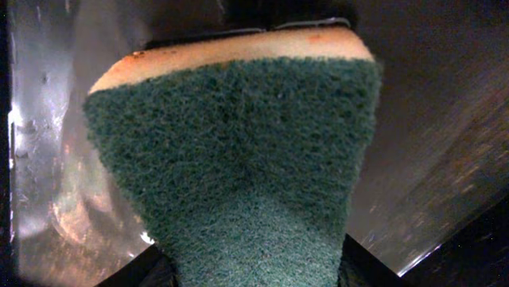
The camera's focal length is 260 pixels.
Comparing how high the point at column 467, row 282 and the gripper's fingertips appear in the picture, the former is lower.
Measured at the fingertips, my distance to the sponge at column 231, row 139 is 56 mm.
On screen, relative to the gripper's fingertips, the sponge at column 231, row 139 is higher.
